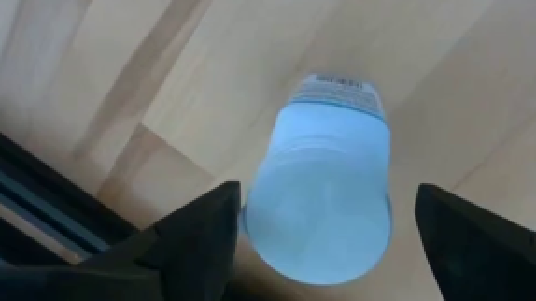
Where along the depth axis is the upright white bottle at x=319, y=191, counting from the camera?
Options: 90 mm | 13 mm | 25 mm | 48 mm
90 mm
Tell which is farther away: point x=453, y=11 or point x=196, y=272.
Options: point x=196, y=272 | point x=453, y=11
point x=453, y=11
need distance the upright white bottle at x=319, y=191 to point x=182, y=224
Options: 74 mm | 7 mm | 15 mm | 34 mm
34 mm
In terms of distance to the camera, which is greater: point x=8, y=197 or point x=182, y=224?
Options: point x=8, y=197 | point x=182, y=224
point x=8, y=197
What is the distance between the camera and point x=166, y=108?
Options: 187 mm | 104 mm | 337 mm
187 mm
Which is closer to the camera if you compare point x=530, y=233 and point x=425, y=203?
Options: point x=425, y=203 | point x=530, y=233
point x=530, y=233
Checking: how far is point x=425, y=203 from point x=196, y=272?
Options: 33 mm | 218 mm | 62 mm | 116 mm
62 mm
